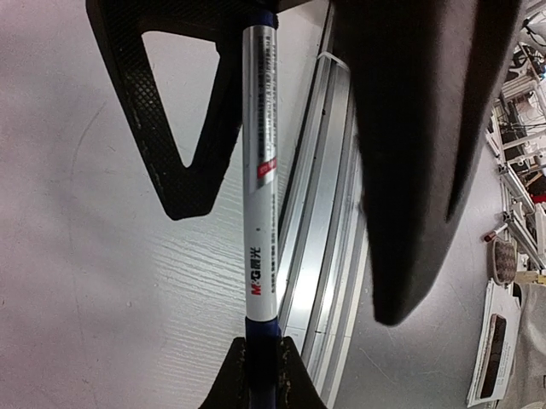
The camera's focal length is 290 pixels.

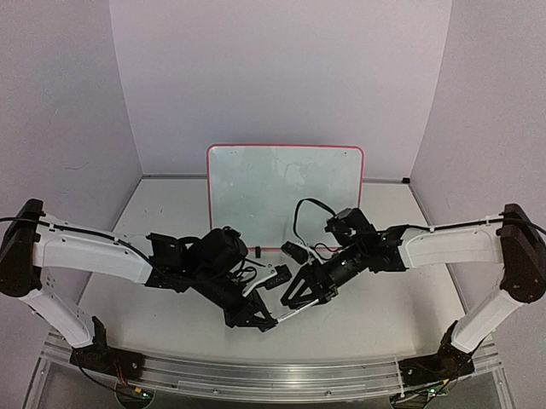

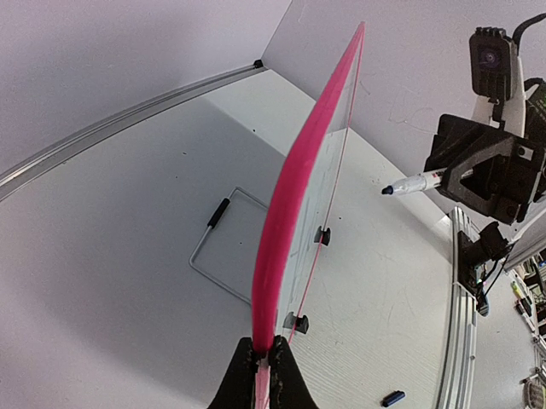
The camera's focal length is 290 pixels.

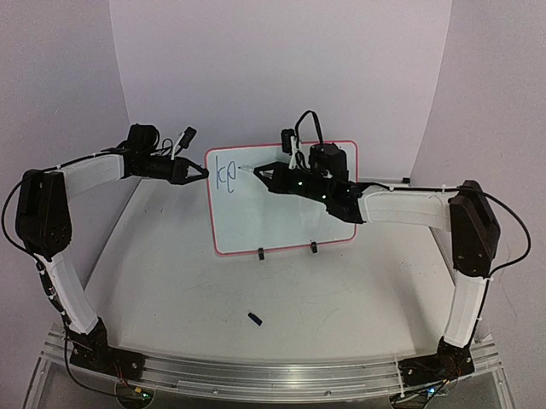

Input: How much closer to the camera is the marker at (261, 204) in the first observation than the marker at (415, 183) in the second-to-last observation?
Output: 2.6 inches.
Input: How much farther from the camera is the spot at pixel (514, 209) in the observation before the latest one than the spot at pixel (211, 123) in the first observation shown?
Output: 3.2 inches.
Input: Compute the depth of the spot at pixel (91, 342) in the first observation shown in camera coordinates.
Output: 6.2 inches.
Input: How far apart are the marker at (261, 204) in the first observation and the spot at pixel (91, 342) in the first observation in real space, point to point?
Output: 6.6 inches.
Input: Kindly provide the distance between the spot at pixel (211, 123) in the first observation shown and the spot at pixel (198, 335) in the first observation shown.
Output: 6.4 inches.
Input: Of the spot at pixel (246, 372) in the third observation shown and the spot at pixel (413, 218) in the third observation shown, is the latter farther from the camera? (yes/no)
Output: Yes.
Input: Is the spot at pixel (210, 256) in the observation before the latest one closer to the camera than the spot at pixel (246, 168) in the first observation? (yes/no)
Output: No.
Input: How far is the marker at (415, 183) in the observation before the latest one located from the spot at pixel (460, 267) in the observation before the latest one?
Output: 24.6 inches.
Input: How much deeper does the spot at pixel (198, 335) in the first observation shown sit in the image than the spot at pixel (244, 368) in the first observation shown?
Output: 4.7 inches.
